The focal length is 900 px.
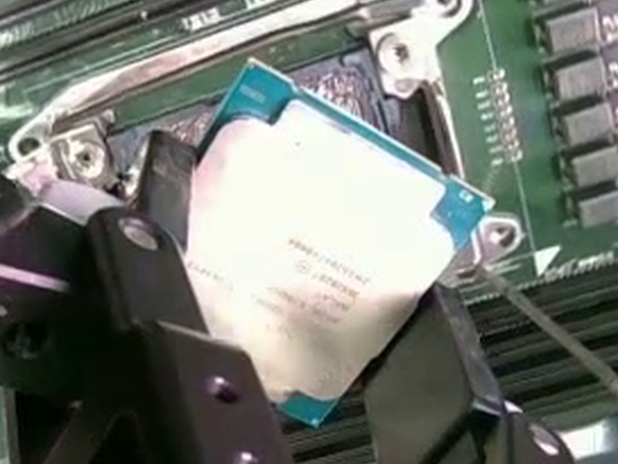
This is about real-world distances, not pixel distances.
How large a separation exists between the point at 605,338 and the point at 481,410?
0.355ft

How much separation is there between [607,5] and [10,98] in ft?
0.411

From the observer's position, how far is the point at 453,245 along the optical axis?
15.2cm

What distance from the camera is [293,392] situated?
16.3 centimetres

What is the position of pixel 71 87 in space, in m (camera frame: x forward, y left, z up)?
(0.191, 0.051, 0.031)

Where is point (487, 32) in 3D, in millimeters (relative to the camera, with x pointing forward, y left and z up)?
(194, -36, 41)

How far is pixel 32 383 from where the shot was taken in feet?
0.353

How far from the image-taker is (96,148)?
0.193 m

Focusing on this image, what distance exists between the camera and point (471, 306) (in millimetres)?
222

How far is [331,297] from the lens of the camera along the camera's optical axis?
0.153m

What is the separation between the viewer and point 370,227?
0.486 feet

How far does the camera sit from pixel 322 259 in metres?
0.150

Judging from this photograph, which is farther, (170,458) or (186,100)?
(186,100)

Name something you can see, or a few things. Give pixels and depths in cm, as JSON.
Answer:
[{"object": "cpu", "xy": [336, 222], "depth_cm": 14.7}]

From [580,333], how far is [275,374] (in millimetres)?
98

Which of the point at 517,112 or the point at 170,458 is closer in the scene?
the point at 170,458

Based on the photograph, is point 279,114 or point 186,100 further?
point 186,100

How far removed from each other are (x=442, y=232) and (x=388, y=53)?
53mm
